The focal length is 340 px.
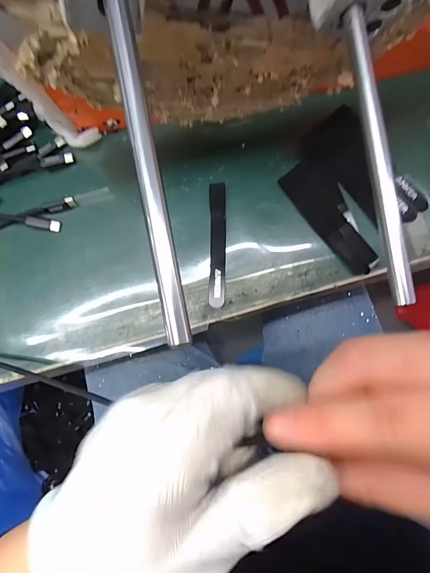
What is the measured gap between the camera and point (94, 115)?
26.9 centimetres

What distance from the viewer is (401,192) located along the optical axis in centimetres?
27.0

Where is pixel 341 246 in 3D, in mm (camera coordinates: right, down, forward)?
(100, -32, 268)

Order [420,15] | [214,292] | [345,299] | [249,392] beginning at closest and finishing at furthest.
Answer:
[249,392] < [420,15] < [214,292] < [345,299]

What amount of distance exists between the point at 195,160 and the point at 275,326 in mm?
293

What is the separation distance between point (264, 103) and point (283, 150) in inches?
2.66

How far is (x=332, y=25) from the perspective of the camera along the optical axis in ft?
0.46

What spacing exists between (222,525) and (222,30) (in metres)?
0.21

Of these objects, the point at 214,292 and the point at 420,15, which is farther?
the point at 214,292

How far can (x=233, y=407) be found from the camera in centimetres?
11.2

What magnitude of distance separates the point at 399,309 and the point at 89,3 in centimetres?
99.8

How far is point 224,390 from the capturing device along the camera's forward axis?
0.372 feet

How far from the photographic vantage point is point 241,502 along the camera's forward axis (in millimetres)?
112

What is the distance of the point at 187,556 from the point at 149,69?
0.696 ft

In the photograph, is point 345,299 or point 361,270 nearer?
point 361,270

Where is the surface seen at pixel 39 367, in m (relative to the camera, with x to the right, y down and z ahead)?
(-0.135, 0.063, 0.261)

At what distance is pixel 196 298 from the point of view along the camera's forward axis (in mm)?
272

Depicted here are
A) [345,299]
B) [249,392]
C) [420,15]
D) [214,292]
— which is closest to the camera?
[249,392]

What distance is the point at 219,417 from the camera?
0.11 metres

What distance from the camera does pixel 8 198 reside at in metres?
0.29

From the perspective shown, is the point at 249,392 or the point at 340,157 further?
the point at 340,157

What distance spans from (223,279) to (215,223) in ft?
0.15

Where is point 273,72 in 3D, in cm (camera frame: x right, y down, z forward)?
(3.3, -11.8, 18.8)
